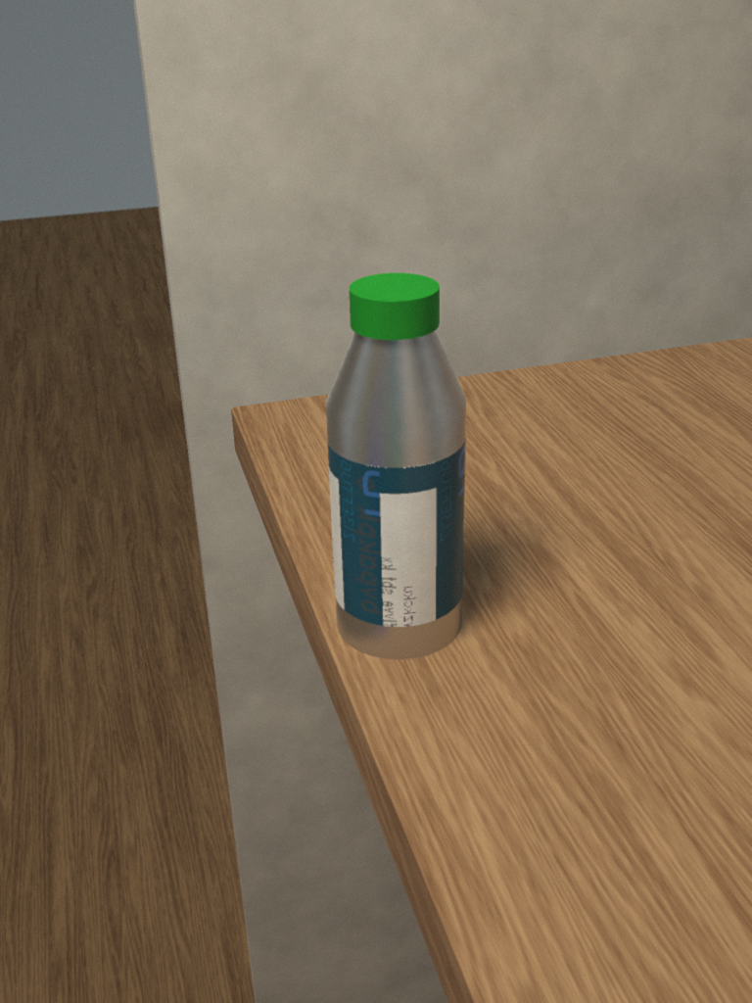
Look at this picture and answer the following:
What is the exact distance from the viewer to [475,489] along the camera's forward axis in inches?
20.23

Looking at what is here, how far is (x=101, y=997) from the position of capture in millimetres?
1290

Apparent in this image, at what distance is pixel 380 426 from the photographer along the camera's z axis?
35.5 cm

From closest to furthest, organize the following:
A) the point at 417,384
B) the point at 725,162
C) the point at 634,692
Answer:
the point at 417,384
the point at 634,692
the point at 725,162

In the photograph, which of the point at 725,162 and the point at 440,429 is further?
the point at 725,162

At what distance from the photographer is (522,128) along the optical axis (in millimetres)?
785

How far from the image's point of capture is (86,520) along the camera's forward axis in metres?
2.289

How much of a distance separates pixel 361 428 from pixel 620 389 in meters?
0.296

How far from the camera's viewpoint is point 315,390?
838 mm

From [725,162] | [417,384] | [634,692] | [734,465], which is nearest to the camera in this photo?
[417,384]

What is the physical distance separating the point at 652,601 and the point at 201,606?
1.637m

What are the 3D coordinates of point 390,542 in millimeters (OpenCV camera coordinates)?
(5, 14, 376)

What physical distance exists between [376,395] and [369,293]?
0.033m

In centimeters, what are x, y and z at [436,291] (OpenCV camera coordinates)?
(2.0, -6.8, 35.0)

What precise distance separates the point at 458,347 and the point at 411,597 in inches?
19.53

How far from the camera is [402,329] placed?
0.347 m

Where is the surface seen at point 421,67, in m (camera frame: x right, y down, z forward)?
(0.032, -0.301, 0.745)

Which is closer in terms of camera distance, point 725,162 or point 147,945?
point 725,162

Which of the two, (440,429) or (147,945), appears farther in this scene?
(147,945)

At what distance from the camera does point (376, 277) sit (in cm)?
36.4

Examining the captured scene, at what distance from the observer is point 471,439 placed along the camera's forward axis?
56.1 cm

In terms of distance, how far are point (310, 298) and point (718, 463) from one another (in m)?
0.372

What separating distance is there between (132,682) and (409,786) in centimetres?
154.1
